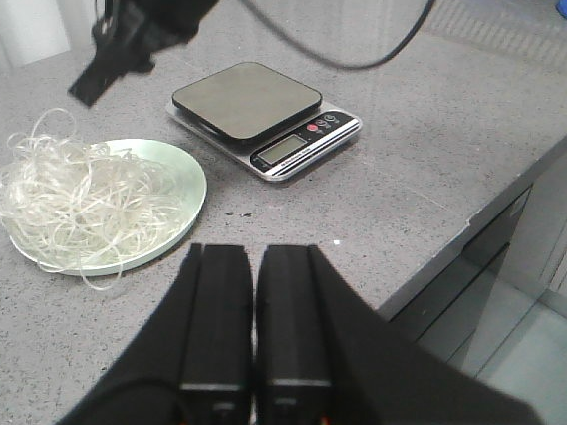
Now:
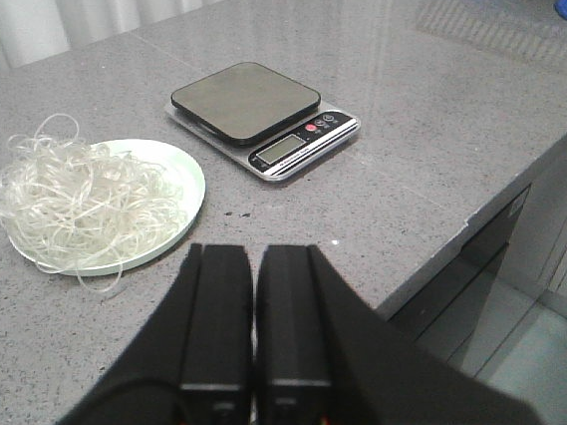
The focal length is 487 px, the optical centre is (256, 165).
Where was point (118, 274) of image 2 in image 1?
[118, 274]
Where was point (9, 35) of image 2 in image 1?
[10, 34]
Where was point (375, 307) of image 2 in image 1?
[376, 308]
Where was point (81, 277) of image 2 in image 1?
[84, 277]
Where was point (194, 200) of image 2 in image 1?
[195, 199]
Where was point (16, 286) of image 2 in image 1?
[17, 286]
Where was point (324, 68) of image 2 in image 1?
[325, 68]
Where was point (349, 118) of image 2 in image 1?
[350, 118]
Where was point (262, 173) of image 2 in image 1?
[263, 172]
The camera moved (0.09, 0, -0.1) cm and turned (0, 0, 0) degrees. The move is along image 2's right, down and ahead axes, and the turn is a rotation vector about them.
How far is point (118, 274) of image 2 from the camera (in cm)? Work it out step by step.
Same point in image 1: (118, 274)
Lens distortion: small
With the camera's turn undone = (118, 274) rotated by (0, 0, 0) degrees = (118, 274)
Shift in x = 118 − 118 = 0 px, too small to triangulate
Depth by eye ≈ 41.6 cm
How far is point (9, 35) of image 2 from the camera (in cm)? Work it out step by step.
Same point in image 1: (10, 34)
Lens distortion: small
With the camera's turn undone = (10, 34) rotated by (0, 0, 0) degrees = (10, 34)
Shift in x = 10 − 9 = 1 px, too small to triangulate
Depth by eye ≈ 74.5 cm
